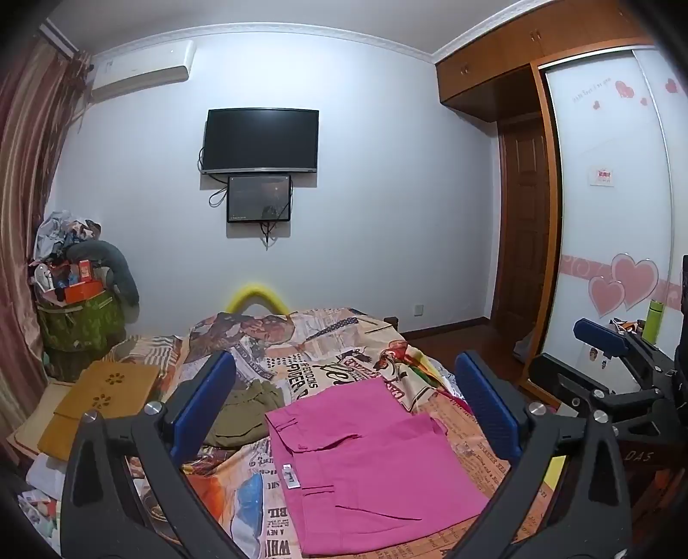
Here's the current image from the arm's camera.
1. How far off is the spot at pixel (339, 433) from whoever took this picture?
46 cm.
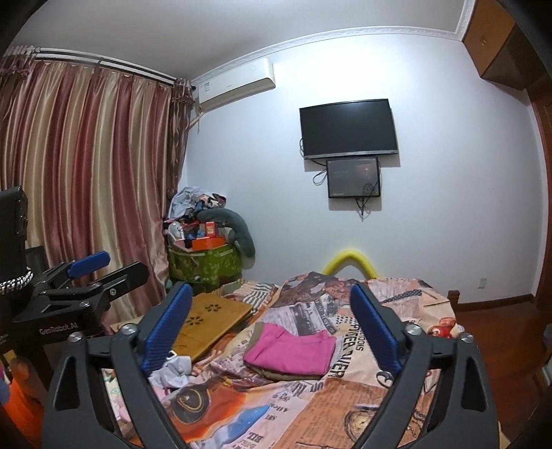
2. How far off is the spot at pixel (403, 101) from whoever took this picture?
120 cm.
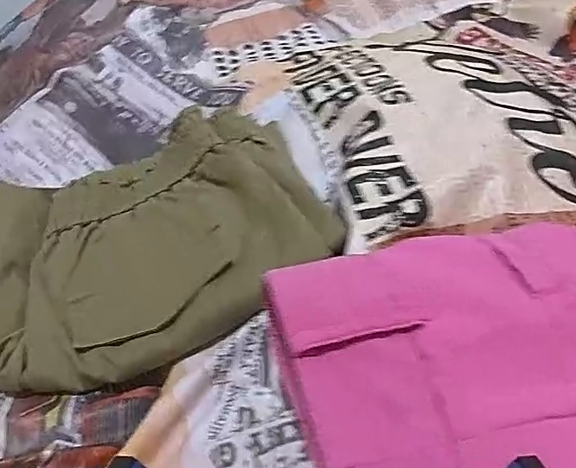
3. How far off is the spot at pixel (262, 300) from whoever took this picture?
31 cm.
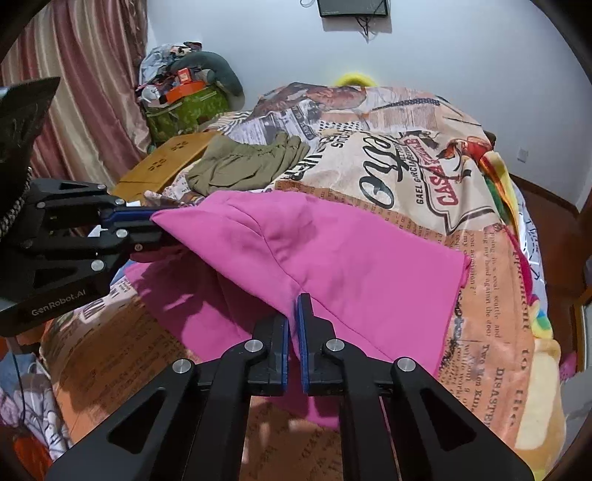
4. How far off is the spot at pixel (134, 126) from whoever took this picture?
136 cm.
